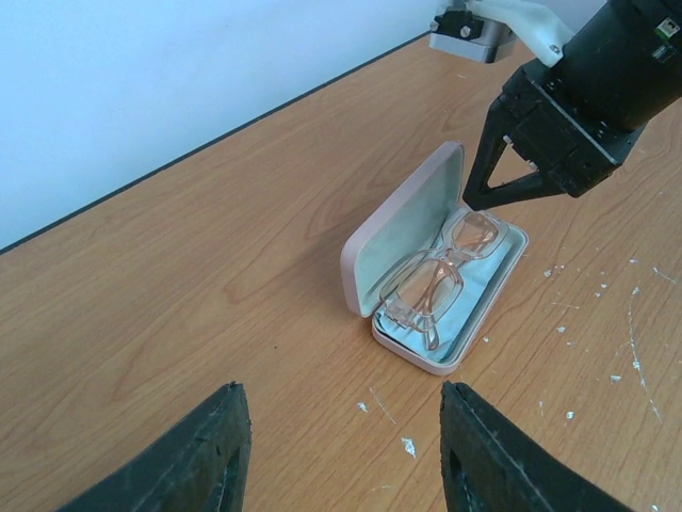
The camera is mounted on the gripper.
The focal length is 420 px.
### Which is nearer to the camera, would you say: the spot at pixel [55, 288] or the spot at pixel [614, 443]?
The spot at pixel [614, 443]

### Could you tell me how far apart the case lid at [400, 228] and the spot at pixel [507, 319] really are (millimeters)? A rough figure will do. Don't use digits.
One hundred fourteen millimetres

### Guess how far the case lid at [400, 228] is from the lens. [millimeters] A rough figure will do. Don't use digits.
Two hundred ninety-nine millimetres

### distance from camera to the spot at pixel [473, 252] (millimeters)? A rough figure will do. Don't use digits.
Three hundred forty-three millimetres

